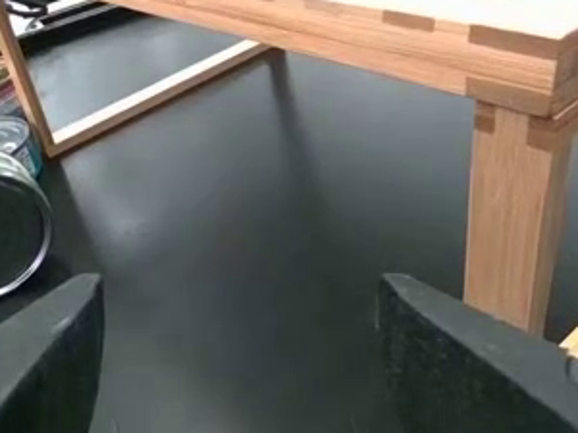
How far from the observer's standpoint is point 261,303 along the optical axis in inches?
12.79

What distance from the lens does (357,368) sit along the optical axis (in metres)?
0.286

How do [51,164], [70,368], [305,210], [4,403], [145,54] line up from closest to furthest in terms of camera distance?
[4,403] → [70,368] → [305,210] → [51,164] → [145,54]

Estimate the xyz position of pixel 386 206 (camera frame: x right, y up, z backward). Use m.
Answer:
(0.055, 0.006, -0.380)

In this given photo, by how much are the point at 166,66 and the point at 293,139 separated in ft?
0.684

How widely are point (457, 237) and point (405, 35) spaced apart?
21.2 centimetres

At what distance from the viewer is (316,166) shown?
423mm

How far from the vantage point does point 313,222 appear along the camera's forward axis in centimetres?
37.4

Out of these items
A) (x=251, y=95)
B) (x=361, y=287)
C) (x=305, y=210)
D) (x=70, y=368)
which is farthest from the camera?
(x=251, y=95)

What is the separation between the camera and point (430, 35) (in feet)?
0.494

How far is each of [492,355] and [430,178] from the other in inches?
12.85

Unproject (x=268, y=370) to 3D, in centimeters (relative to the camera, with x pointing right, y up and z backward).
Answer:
(-1.0, -7.0, -29.0)

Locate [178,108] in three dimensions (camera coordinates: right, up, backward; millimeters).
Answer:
(-94, 91, -519)

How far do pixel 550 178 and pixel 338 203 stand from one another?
0.237 meters

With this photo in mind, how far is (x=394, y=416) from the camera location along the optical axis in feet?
0.871

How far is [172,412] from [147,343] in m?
0.046

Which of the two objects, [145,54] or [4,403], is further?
[145,54]

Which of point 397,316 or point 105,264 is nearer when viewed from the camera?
point 397,316

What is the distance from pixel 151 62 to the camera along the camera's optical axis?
24.11 inches

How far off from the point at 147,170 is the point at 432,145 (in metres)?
0.195

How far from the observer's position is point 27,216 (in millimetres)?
334

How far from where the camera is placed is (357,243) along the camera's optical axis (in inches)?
14.02

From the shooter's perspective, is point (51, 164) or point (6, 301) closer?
point (6, 301)
